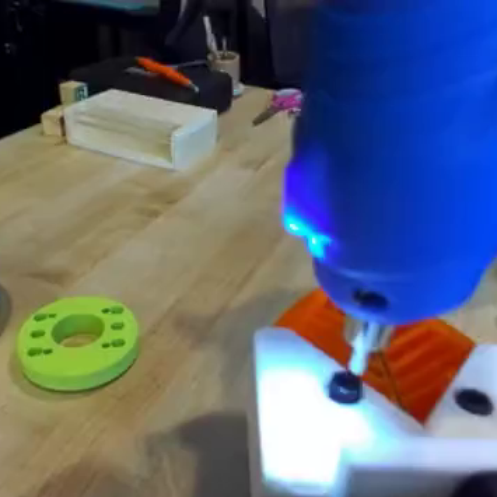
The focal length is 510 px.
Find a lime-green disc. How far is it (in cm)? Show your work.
Pixel: (79, 340)
Edges: (17, 343), (136, 343)
Apparent size = 136 - 17 = 119 px
Actual size ≈ 8.5 cm
Depth = focal length · actual size / apparent size = 510 · 8.5 / 119 = 36.4 cm
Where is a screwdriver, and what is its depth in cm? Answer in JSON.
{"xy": [445, 140], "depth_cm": 9.4}
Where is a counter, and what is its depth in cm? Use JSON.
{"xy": [193, 223], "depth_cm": 56.2}
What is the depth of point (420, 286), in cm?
11.9
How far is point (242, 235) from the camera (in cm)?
54.4
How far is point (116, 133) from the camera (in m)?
0.696
